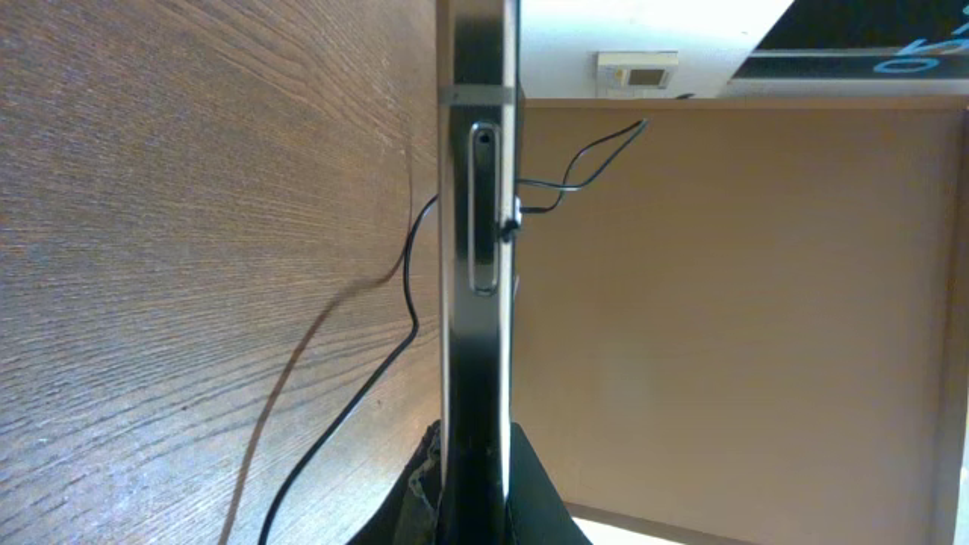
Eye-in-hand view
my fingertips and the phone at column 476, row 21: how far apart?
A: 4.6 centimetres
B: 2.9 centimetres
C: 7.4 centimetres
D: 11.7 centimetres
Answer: C
